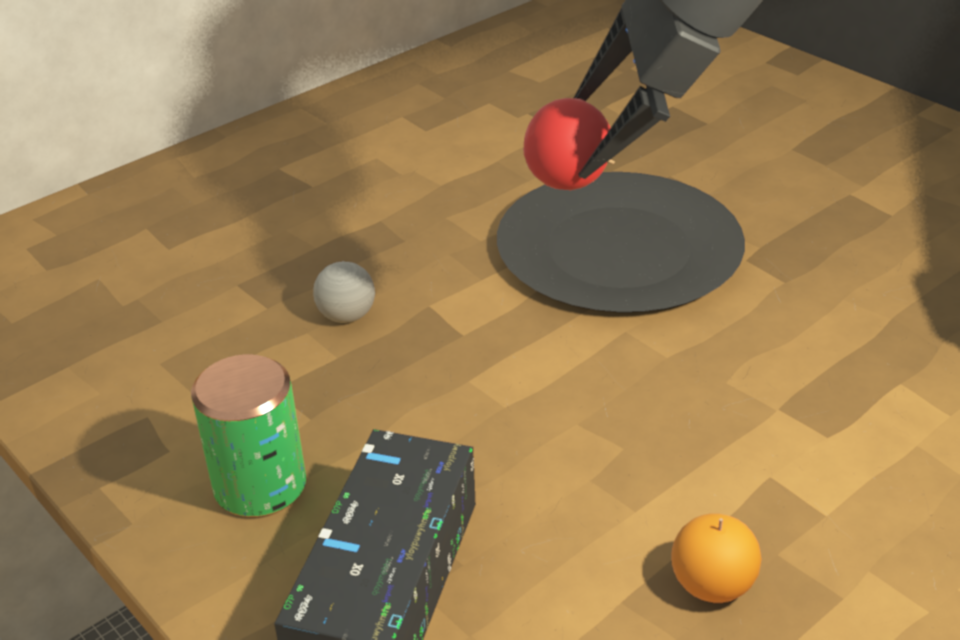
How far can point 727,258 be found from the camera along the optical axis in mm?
1198

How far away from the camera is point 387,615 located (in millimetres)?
807

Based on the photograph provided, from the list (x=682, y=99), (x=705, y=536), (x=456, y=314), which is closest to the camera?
(x=705, y=536)

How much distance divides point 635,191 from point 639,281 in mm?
151

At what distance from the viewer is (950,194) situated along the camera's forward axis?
4.266 ft

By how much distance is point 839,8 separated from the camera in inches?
59.11

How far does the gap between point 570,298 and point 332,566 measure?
1.338ft

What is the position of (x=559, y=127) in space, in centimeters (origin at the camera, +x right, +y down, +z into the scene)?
(5.6, -13.6, 87.3)

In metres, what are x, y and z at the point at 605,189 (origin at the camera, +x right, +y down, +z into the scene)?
(0.132, -0.138, 1.306)

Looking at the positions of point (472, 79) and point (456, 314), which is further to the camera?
point (472, 79)

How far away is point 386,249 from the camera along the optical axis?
125.0cm

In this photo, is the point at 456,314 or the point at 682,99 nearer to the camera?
the point at 456,314

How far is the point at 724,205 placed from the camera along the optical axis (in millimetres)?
1267

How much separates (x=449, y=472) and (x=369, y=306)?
27.5cm

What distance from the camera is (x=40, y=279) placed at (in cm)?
122.6

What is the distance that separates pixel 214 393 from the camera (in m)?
0.916

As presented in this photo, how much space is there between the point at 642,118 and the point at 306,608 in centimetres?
39.3
